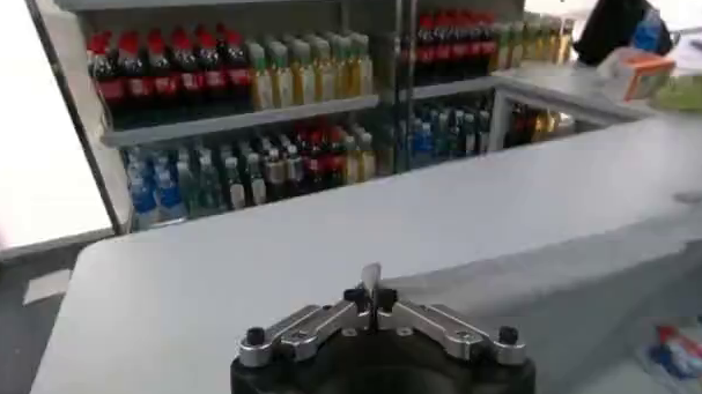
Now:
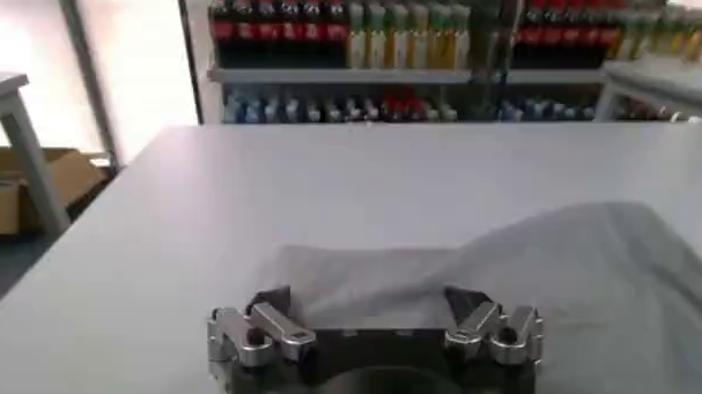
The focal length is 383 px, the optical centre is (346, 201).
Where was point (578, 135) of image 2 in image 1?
[508, 169]
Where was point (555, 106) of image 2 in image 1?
[457, 113]
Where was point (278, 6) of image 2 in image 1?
[171, 56]
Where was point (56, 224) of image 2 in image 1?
out of view
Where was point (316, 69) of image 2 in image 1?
[225, 117]
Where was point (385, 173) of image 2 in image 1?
[357, 260]
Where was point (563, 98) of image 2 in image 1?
[462, 104]
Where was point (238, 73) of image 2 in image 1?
[137, 133]
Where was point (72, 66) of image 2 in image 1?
out of view
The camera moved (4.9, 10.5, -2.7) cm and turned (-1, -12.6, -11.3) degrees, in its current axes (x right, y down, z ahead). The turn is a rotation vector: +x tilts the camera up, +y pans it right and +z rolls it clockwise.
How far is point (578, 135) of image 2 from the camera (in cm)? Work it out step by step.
In image 1: (508, 169)
Lens distortion: small
Without the rotation = (508, 169) rotated by (1, 12.6, 11.3) degrees = (624, 203)
Parallax in y = 203 - 135 = 68 px
Pixels from centre = 203 - 201 = 2 px
Depth = (focal length * move down - pixels from centre * move ahead) / parallax = (383 * 10.5 - 2 * (-2.7)) / 68 = (4021.5 - (-5.4)) / 68 = 4026.9 / 68 = 59.2 cm
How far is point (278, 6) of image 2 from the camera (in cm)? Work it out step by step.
In image 1: (171, 56)
Lens distortion: small
Without the rotation = (171, 56) rotated by (1, 12.6, 11.3) degrees = (293, 36)
Parallax in y = 36 - 6 = 30 px
Pixels from centre = 36 - 201 = -165 px
Depth = (focal length * move down - pixels from centre * move ahead) / parallax = (383 * 10.5 - (-165) * (-2.7)) / 30 = (4021.5 - 445.5) / 30 = 3576 / 30 = 119.2 cm
